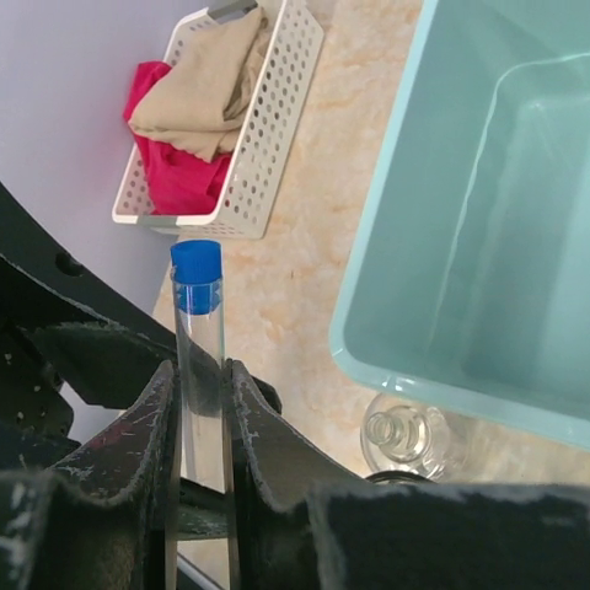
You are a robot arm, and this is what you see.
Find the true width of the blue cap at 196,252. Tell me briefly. 12 mm or so.
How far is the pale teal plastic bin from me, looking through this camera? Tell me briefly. Close to 384 mm.
